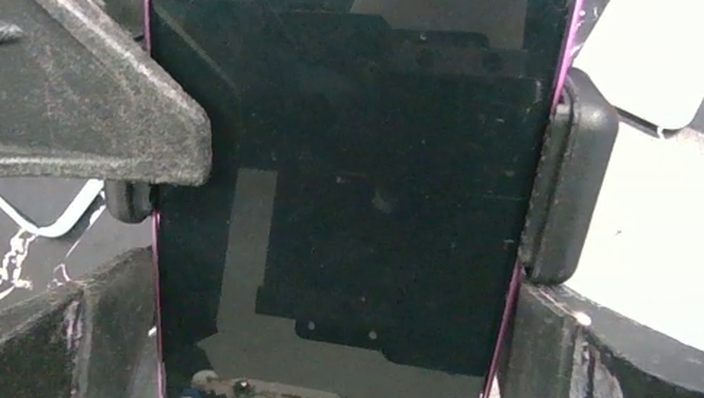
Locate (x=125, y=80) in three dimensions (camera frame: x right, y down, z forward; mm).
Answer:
(-36, -19, 100)

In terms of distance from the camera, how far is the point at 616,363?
8.0 cm

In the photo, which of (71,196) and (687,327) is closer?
(687,327)

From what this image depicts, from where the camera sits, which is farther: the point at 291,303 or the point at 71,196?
the point at 71,196

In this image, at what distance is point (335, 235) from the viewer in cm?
11.7

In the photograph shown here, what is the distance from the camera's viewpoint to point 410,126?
0.347ft

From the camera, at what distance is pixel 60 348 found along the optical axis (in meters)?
0.096

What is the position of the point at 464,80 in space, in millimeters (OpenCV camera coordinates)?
(18, -19, 101)

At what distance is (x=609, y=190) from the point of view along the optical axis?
12.84 inches

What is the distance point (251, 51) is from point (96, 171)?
3.3 centimetres

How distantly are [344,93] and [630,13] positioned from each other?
29.9 cm

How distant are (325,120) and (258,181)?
0.056 feet

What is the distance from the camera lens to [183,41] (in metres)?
0.105

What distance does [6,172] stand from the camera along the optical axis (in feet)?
0.343

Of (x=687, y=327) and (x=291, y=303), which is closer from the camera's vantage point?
(x=291, y=303)

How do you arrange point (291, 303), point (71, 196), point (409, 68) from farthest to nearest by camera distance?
point (71, 196) → point (291, 303) → point (409, 68)

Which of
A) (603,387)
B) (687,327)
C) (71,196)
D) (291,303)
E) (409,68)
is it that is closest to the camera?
(603,387)

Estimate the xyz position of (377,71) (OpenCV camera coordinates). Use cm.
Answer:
(0.4, -2.1, 10.3)

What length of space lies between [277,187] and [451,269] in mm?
36

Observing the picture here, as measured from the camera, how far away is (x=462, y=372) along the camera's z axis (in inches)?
4.97

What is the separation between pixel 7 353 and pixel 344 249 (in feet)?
0.188

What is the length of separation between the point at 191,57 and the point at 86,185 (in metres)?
0.282

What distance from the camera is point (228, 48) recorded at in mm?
104
